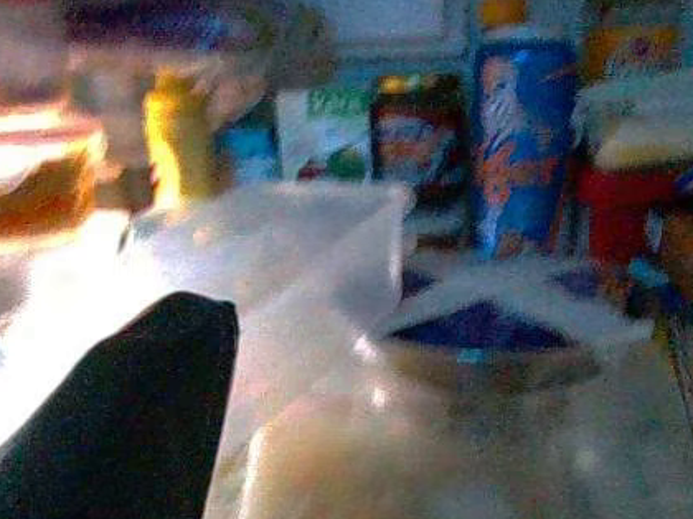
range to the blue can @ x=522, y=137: 39.0 cm
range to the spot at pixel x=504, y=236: 40.6 cm
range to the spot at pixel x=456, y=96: 43.8 cm
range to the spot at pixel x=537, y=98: 38.5 cm
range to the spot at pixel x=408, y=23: 47.0 cm
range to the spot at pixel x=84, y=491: 6.1 cm
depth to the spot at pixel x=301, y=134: 45.2 cm
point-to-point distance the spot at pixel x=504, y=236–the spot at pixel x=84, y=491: 36.8 cm
